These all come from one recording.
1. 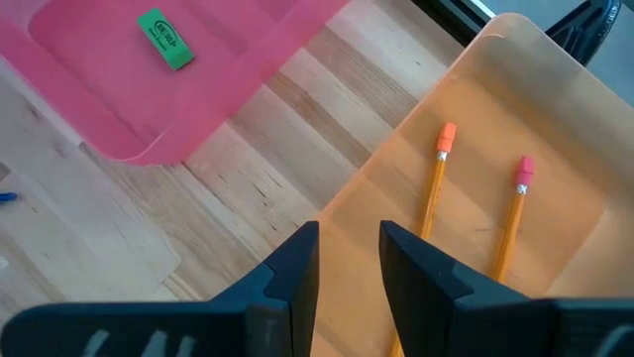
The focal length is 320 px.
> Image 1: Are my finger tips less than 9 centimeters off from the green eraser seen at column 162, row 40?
Nope.
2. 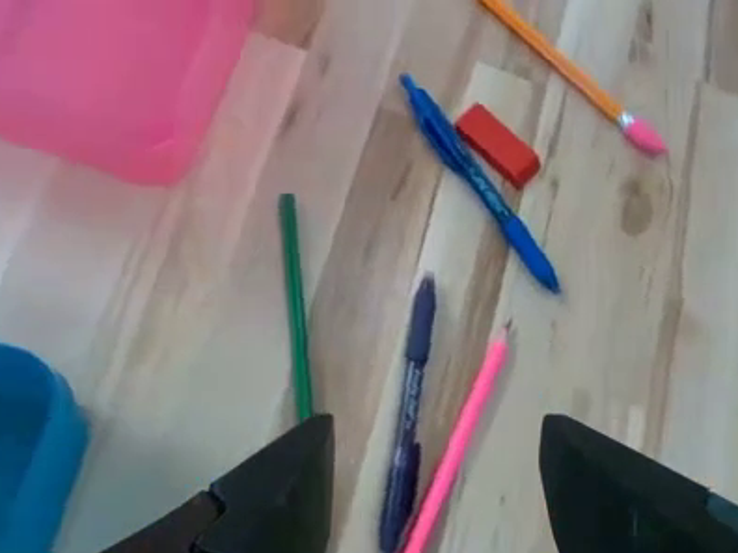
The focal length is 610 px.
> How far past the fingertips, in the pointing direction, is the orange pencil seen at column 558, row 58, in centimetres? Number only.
28.6
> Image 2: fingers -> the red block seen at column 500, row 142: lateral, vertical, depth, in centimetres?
right 4.6; up 4.5; forward 24.5
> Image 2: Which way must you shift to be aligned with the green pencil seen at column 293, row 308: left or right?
left
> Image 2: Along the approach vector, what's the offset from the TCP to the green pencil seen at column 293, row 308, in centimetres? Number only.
17.7
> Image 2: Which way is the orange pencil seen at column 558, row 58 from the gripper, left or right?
right
